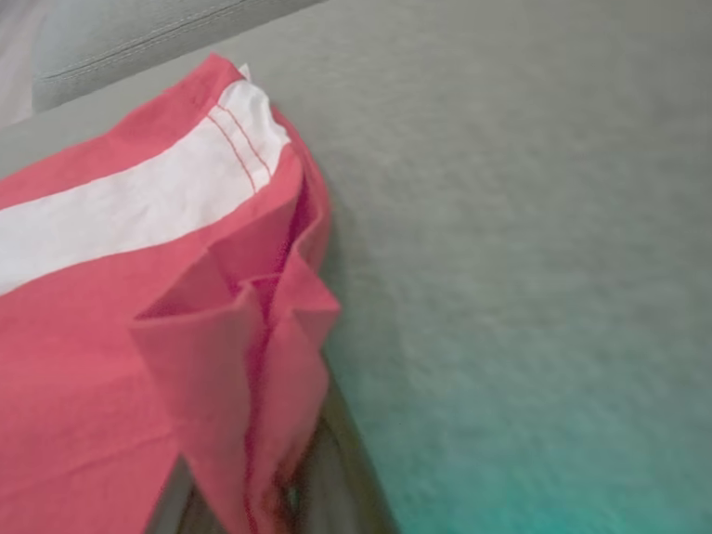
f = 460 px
farther from camera: pixel (131, 423) or pixel (352, 89)?
pixel (352, 89)
Which one is more in the foreground, pixel (658, 150) or pixel (564, 460)?
pixel (564, 460)
Of the two, pixel (61, 265) and pixel (469, 368), which one is farther back?
pixel (61, 265)
Where along the depth axis is pixel (574, 452), counting from the camera? Spell it out.
eight centimetres
